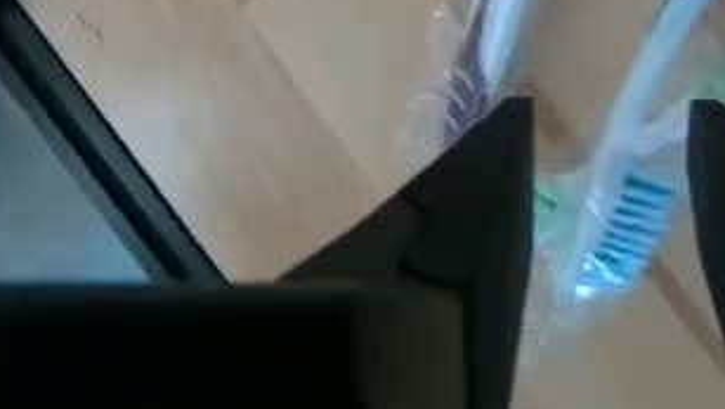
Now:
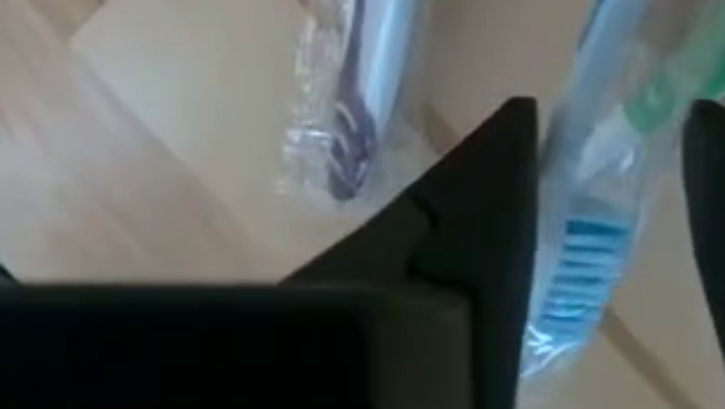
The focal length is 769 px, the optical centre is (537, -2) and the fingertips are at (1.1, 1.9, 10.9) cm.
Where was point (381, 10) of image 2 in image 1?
out of view
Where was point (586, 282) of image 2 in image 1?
[638, 231]
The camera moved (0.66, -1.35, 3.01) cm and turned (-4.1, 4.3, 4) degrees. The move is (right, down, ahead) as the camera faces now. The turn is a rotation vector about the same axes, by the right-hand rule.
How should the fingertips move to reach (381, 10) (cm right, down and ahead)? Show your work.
In image 1: out of view, so can't triangulate
Depth ≈ 12.9 cm
Right of the camera = (x - centre x) × depth / focal length = (381 - 537) × 12.9 / 769 = -2.6 cm
Down from the camera = (y - centre y) × depth / focal length = (10 - (-2)) × 12.9 / 769 = 0.2 cm
Offset = (right, down, depth) - fingertips = (-2.6, 0.2, 12.9) - (1.1, 1.9, 10.9) = (-3.7, -1.7, 2.0) cm
If I closed now, would that point be between the fingertips? no
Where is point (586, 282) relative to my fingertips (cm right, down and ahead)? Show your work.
In image 1: (638, 231)
Lens distortion: small
Without the rotation = (638, 231) rotated by (4.1, -4.3, -4) degrees = (592, 165)
Shift in y = 165 - 282 = -117 px
Pixels from centre = 165 - (-2) = 167 px
Depth = (focal length × move down - pixels from centre × move ahead) / shift = (769 × (-1.35) - 167 × 3.01) / (-117) = (-1038.15 - 502.67) / (-117) = -1540.82 / (-117) = 13.2 cm
Right of the camera = (x - centre x) × depth / focal length = (586 - 537) × 13.2 / 769 = 0.8 cm
Down from the camera = (y - centre y) × depth / focal length = (282 - (-2)) × 13.2 / 769 = 4.9 cm
Offset = (right, down, depth) - fingertips = (0.8, 4.9, 13.2) - (1.1, 1.9, 10.9) = (-0.3, 3.0, 2.3) cm
If I closed now, would that point be between the fingertips? no
